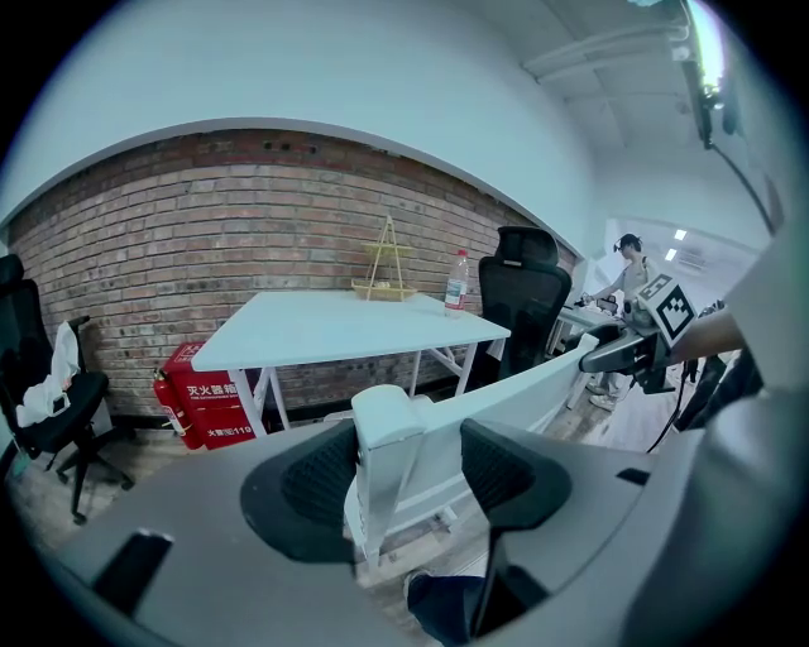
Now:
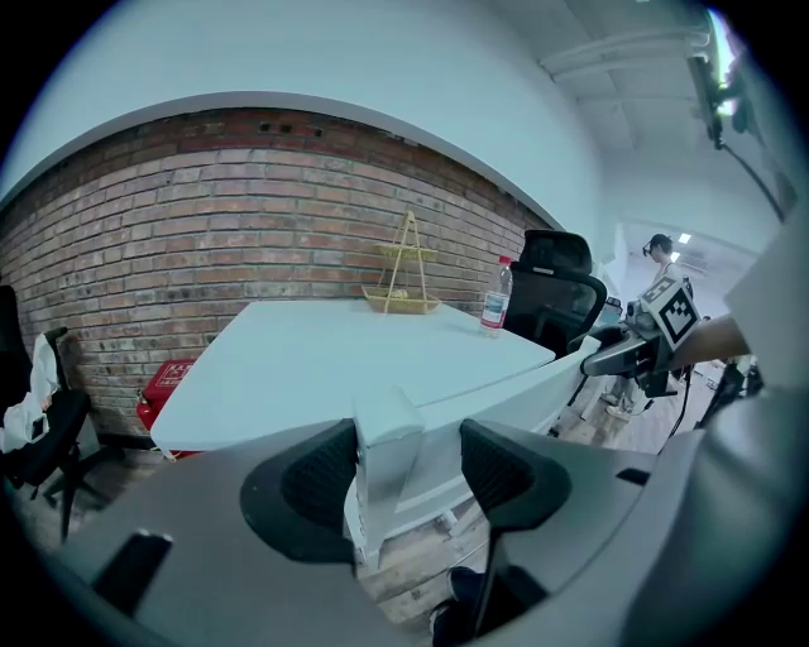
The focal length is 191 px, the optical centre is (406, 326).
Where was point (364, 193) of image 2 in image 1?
[352, 201]
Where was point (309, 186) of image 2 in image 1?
[306, 196]
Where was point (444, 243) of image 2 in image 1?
[425, 241]
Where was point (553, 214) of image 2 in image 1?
[534, 212]
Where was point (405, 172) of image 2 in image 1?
[388, 180]
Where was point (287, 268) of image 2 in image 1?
[289, 264]
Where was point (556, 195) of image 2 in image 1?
[538, 193]
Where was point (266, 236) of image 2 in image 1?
[271, 238]
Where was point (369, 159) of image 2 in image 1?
[357, 171]
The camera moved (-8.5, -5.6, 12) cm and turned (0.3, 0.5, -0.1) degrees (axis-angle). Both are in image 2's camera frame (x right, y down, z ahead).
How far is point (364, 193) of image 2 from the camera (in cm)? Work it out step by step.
In image 1: (352, 201)
Lens distortion: too large to triangulate
Estimated depth ≈ 62.8 cm
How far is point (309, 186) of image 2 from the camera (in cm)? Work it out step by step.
In image 1: (306, 196)
Lens distortion: too large to triangulate
Estimated depth ≈ 53.2 cm
